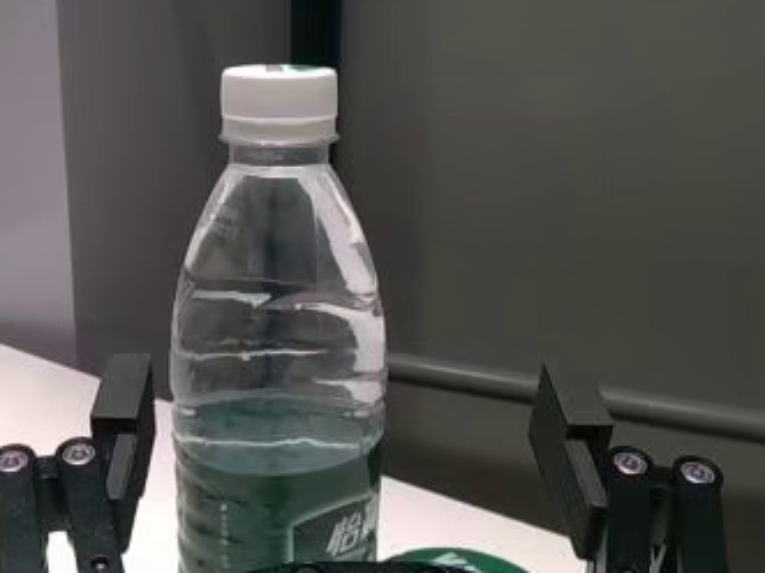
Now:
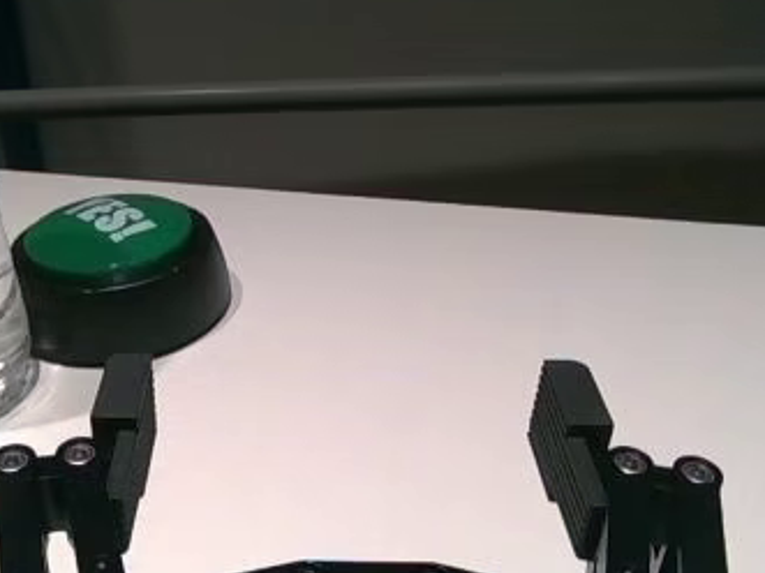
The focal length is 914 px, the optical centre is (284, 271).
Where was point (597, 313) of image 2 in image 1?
out of view
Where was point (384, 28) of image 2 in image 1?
[693, 338]
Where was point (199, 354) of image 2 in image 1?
out of view
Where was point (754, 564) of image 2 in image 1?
out of view
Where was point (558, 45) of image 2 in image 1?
out of view
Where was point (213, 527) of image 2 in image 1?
out of view
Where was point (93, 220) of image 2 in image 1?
out of view
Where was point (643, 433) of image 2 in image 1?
out of view
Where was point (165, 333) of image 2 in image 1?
out of view
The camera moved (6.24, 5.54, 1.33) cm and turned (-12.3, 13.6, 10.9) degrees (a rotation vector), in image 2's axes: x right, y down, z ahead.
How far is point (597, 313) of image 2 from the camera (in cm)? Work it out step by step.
Same point in image 1: out of view, so can't triangulate
Depth ≈ 34.2 cm
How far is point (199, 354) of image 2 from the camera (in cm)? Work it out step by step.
Same point in image 1: out of view, so can't triangulate
Depth ≈ 33.6 cm
